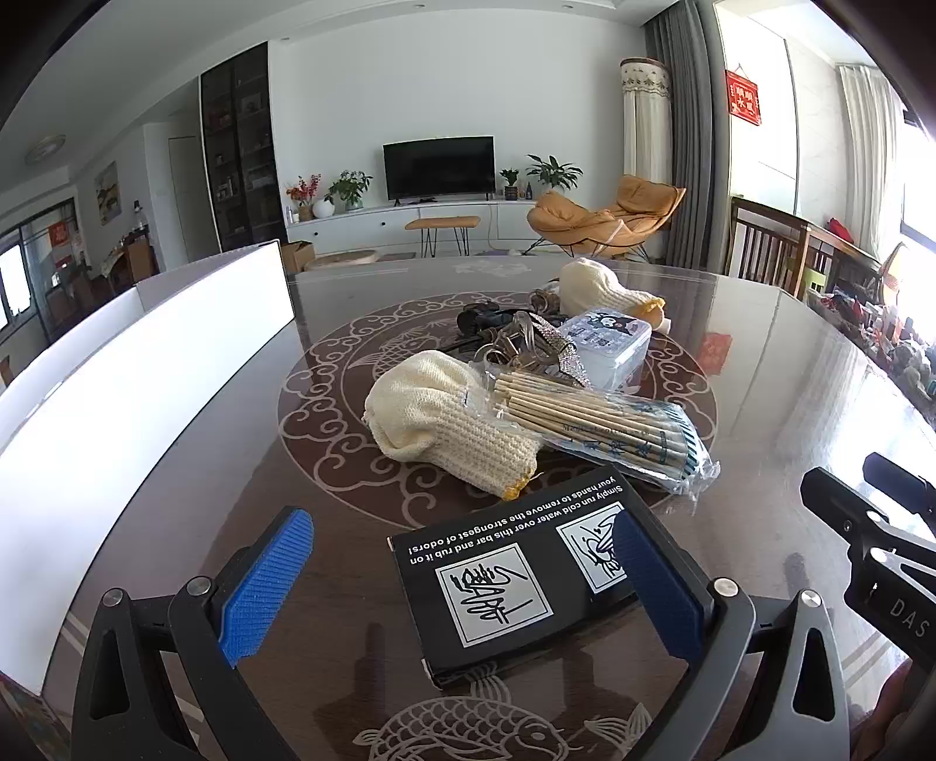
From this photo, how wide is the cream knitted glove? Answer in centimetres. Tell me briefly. Probably around 5.6 cm.
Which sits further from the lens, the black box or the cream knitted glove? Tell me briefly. Probably the cream knitted glove.
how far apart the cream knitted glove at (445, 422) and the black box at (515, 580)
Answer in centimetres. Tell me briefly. About 8.4 cm apart.
